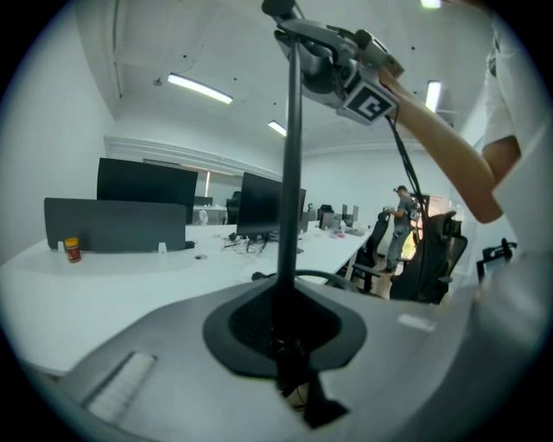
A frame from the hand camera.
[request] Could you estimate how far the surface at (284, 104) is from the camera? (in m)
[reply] 2.51
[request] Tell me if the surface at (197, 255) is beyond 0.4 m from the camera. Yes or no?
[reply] yes
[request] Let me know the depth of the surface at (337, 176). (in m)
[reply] 3.57
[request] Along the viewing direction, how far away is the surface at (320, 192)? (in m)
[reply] 3.94
